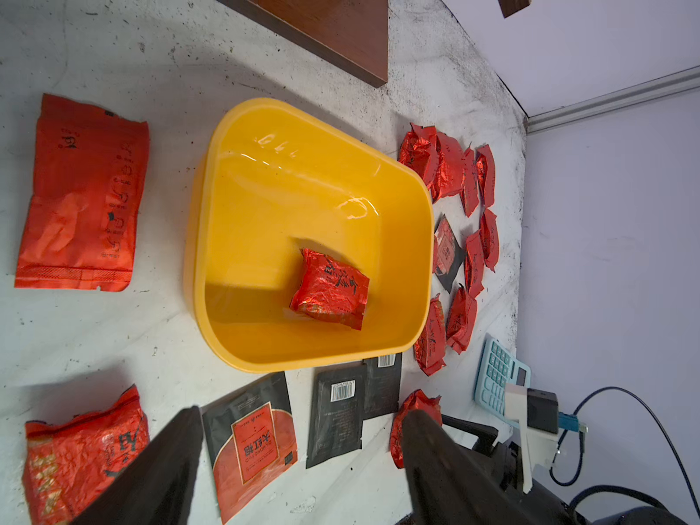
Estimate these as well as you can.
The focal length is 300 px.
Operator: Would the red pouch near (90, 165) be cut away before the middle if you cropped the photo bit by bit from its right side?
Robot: no
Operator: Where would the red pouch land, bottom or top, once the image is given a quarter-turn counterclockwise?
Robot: bottom
